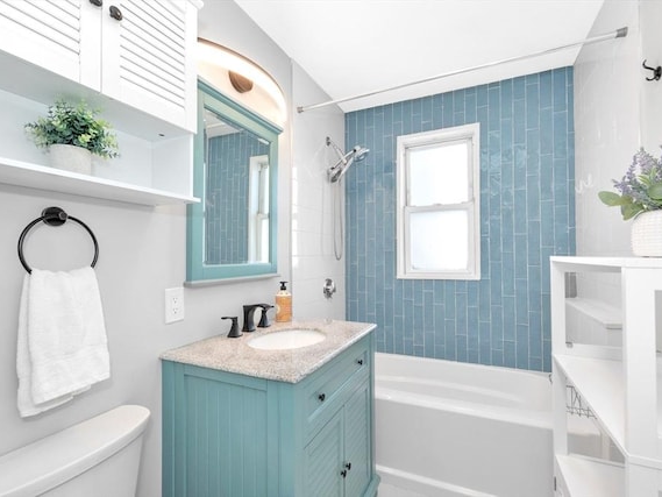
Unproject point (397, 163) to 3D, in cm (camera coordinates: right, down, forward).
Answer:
(57, -72, 277)

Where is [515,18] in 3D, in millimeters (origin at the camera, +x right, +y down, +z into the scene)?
(1029, -1281, 1805)

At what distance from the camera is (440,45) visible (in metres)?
2.05

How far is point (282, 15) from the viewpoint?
5.82 ft

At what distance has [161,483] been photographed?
123cm

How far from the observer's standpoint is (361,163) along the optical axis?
114 inches

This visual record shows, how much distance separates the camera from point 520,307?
2379 millimetres

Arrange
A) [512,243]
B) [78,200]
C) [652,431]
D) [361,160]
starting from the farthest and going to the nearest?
[361,160], [512,243], [78,200], [652,431]

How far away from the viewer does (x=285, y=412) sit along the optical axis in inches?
39.9

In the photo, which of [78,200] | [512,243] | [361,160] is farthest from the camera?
[361,160]

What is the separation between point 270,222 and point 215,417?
1.02 m

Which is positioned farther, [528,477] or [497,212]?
[497,212]

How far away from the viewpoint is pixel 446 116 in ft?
8.54

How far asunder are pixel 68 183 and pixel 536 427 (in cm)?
207

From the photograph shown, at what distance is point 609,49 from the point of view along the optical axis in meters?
1.70

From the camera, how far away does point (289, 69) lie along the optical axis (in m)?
2.14

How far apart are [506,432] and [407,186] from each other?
189 centimetres

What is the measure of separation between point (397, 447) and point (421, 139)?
87.8 inches

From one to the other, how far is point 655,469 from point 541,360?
6.18 feet

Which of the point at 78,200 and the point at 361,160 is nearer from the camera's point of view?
the point at 78,200

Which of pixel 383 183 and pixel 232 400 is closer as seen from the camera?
pixel 232 400

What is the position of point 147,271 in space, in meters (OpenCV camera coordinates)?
(-0.68, 0.09, 1.21)

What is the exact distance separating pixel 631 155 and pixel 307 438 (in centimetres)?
184
